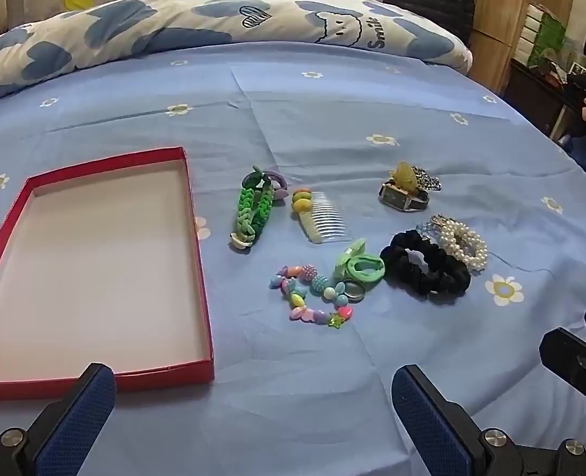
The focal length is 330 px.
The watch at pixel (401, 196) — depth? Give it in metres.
0.372 metres
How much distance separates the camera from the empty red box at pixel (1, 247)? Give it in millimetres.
243 millimetres
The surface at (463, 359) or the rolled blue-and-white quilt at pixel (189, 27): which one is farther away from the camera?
the rolled blue-and-white quilt at pixel (189, 27)
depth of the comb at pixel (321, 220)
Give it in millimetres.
331 millimetres
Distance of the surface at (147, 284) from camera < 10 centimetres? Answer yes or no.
no
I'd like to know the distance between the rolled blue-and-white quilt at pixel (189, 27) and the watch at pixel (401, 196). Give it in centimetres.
76.9 centimetres
